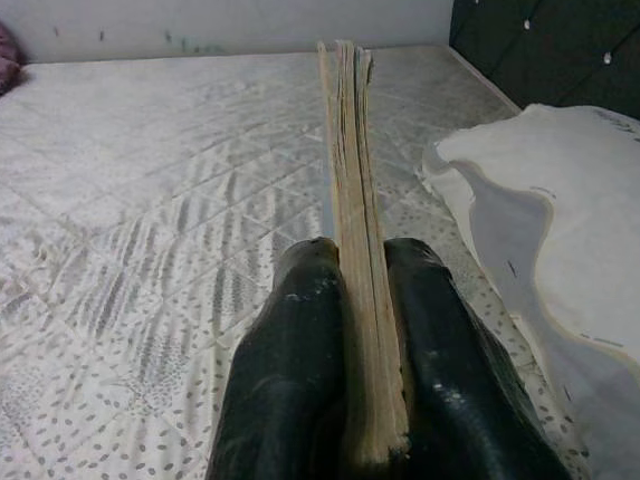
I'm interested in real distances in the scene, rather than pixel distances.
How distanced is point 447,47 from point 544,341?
1.139 metres

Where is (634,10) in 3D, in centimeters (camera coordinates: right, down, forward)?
(48.8, -35.6, 68.6)

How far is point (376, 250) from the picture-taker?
8.5 cm

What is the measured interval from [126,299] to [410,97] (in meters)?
0.795

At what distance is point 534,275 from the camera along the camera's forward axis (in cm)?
48.1

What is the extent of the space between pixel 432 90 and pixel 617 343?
2.803 ft

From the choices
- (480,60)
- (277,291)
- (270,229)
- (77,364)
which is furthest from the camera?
(480,60)

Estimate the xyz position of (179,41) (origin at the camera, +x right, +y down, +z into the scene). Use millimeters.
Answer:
(-418, -590, 1339)

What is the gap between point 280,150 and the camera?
898mm

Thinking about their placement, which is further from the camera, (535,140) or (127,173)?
(127,173)

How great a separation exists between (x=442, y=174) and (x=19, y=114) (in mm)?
975

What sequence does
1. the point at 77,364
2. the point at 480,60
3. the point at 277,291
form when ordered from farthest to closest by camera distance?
the point at 480,60 → the point at 77,364 → the point at 277,291

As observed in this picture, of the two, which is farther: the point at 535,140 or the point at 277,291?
the point at 535,140

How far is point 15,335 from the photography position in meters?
0.554

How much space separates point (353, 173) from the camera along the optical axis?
4.10 inches

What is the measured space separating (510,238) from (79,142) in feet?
2.796

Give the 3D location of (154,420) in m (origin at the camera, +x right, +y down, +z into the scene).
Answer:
(-0.167, 0.182, 0.463)

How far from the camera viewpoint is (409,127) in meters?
0.963

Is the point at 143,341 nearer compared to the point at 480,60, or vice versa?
the point at 143,341

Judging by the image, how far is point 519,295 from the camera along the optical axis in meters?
0.506

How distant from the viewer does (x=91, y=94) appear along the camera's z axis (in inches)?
44.61

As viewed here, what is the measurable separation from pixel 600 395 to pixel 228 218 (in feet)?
1.773

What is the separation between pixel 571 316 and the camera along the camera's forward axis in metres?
0.435
